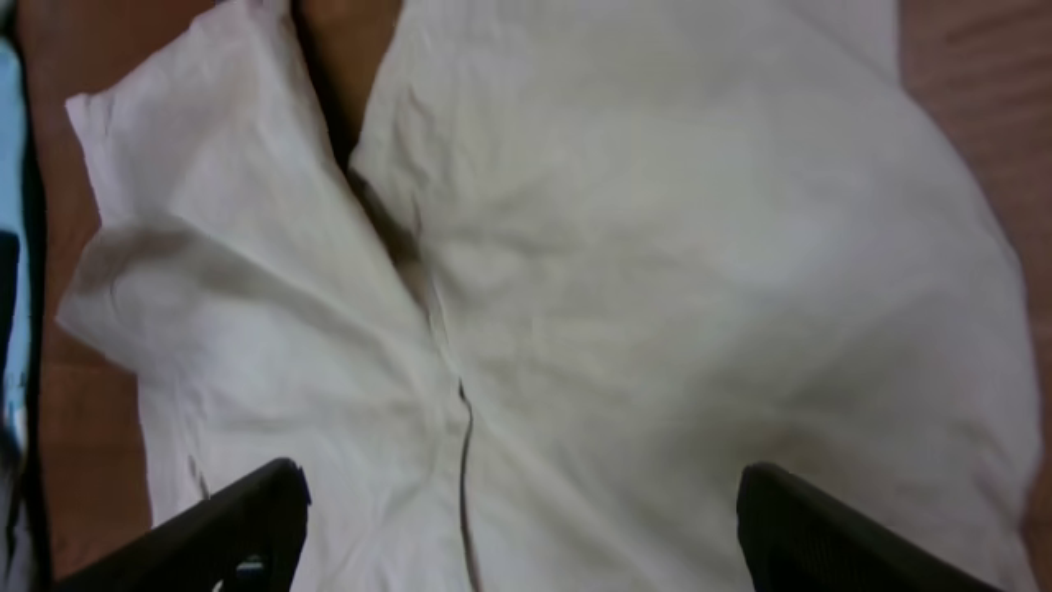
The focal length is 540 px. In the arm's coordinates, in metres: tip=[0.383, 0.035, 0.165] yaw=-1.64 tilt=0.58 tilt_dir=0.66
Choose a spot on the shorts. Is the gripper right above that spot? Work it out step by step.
Shorts: pixel (625, 263)
Where the gripper would land: (668, 364)
Offset right in the picture ≈ -0.020 m
Offset up in the picture ≈ 0.048 m
Picture right, in the arm's axes = (cos(yaw), sin(yaw)) = (cos(-1.64), sin(-1.64)) = (-0.069, -0.998)
Picture up, in the arm's axes = (-sin(yaw), cos(yaw)) = (0.998, -0.069)
Move = offset right * picture right + offset up * picture up = -0.020 * (-0.069, -0.998) + 0.048 * (0.998, -0.069) = (0.049, 0.017) m
Goal = tip + move = (0.383, 0.035) + (0.049, 0.017) = (0.432, 0.052) m
Distance to move = sqrt(0.049^2 + 0.017^2) = 0.052 m
Lined up (within 0.02 m)? 0.052 >= 0.02, so no
